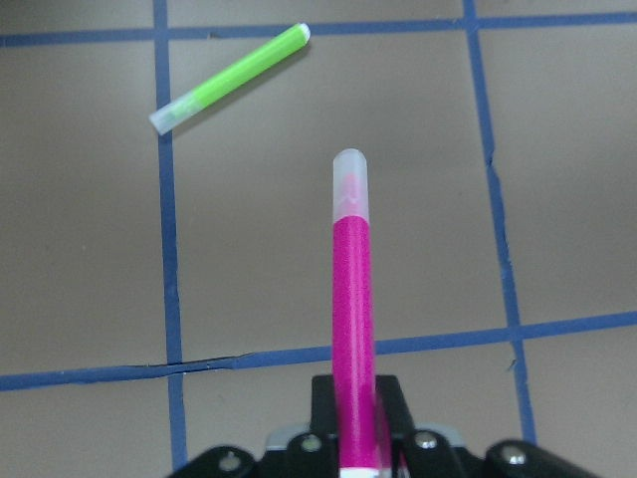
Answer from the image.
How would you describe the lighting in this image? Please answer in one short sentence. The lighting is soft and somewhat dim, with only faint shadows.
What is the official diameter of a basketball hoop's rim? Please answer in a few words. 18 inches (about 46 centimetres)
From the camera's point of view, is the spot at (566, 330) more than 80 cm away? No
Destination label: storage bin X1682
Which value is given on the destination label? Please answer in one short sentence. The value on the destination label is X1682.
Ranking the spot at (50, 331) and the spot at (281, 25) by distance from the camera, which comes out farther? The spot at (281, 25)
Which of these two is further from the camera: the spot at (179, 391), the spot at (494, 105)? The spot at (494, 105)
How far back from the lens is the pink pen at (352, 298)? Approx. 16.4 cm
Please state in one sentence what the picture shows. The picture shows a gripper holding a bright pink stick-shaped object above a greyish-brown surface marked with blue lines, with a similar green object lying nearby.
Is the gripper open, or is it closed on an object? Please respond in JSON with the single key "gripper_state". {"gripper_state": "closed on an object"}
